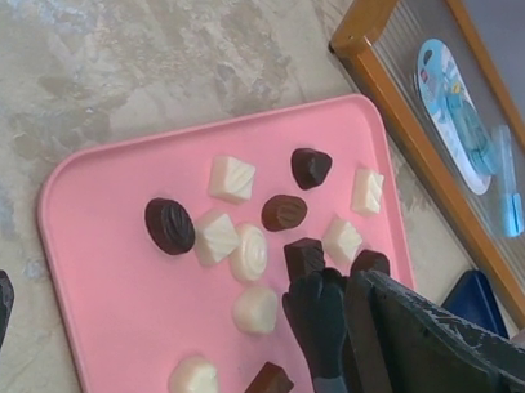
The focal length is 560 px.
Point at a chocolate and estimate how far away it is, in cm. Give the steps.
Pixel: (232, 177)
Endpoints: (210, 174), (253, 183)
Apparent size = sqrt((253 - 210)^2 + (183 - 174)^2) = 44 px
Physical size: about 2.8 cm
Depth = focal length * physical size / apparent size = 560 * 2.8 / 44 = 35.6 cm
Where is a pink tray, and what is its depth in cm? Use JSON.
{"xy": [102, 302], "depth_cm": 30.1}
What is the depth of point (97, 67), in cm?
31.1
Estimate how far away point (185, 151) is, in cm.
34.4
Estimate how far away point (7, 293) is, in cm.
14.4
